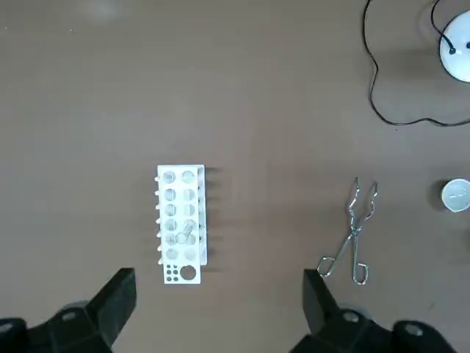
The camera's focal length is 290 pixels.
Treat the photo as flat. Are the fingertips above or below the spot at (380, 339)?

above

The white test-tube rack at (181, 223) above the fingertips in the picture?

yes

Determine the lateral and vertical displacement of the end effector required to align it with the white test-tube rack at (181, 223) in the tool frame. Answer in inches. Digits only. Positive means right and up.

-3.9, -2.9

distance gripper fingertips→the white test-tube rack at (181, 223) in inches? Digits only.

15.1

